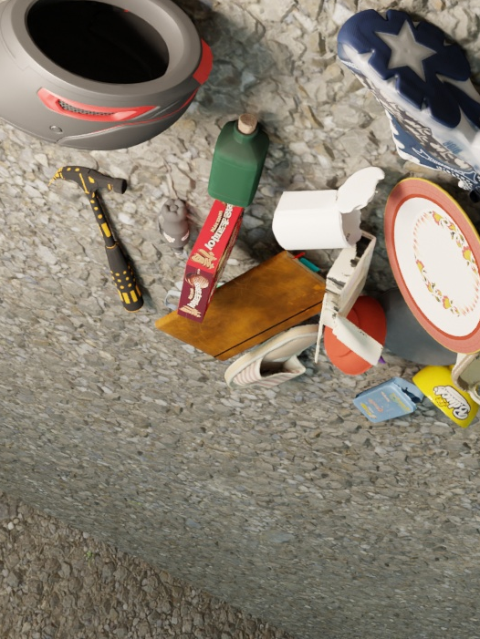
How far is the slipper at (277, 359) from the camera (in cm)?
142.9
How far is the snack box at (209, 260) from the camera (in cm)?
113.0
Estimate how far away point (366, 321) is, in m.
1.23
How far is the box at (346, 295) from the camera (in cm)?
113.8
